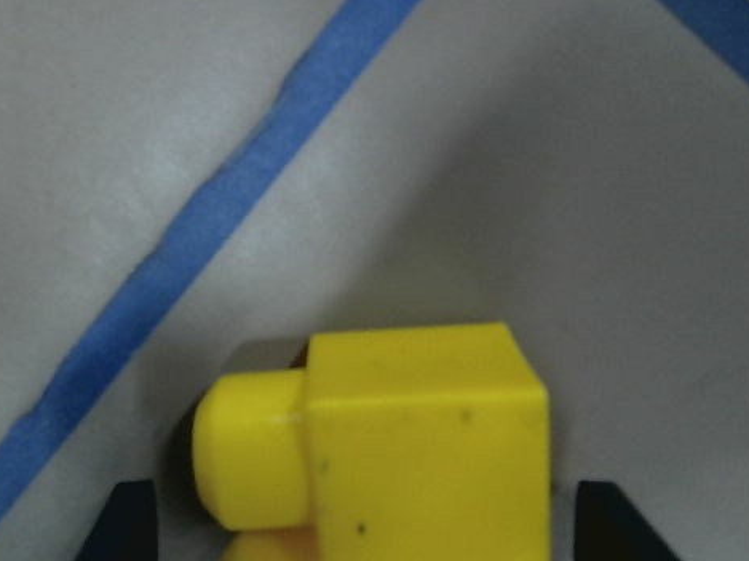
Input: Find how much the yellow block located at x=403, y=445 is above or below the end effector axis, per the wrist camera. Reply in plain English.
Output: About 3.0 cm up.
Input: depth from camera for the yellow block located at x=403, y=445
Reply in plain English.
Output: That's 11.4 cm.
